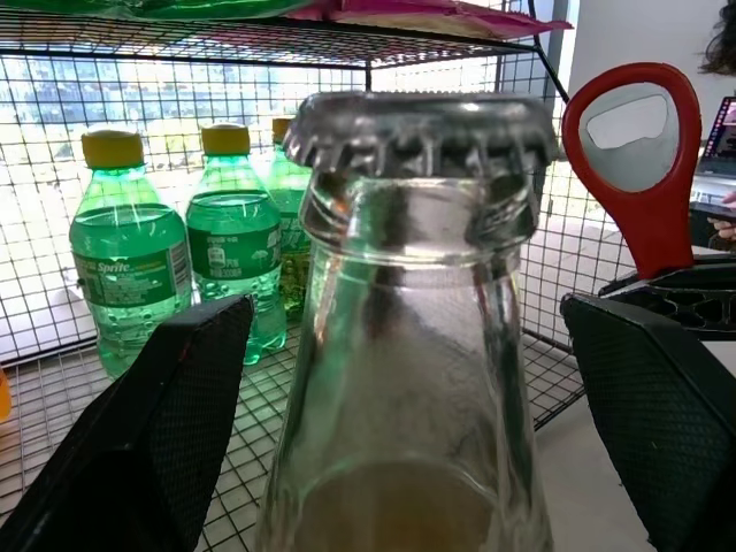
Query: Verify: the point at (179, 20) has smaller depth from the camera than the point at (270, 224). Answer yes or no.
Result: Yes
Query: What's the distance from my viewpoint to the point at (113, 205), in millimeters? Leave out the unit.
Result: 243
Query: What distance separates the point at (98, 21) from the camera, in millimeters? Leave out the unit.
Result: 190
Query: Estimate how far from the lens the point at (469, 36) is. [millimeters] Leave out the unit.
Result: 270
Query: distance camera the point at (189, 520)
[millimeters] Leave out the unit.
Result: 68
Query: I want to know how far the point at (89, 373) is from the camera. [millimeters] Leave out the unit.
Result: 309
